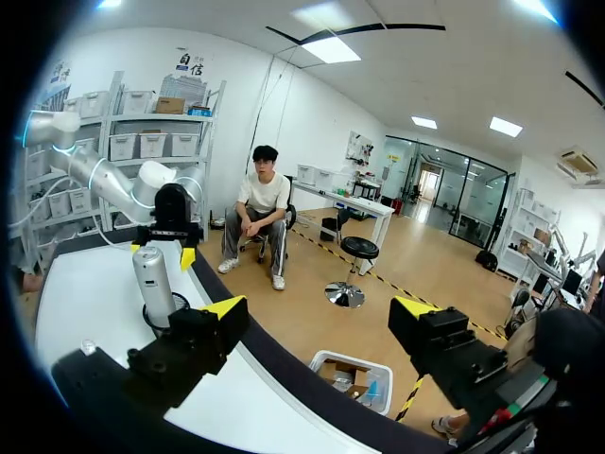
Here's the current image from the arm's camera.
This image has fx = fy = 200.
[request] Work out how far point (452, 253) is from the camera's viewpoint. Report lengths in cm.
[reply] 341.1 centimetres
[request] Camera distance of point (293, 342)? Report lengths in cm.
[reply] 116.3 centimetres
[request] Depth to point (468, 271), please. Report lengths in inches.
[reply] 104.5 inches
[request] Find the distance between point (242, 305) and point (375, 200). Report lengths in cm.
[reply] 522.1 centimetres
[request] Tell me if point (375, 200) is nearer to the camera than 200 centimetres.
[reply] no
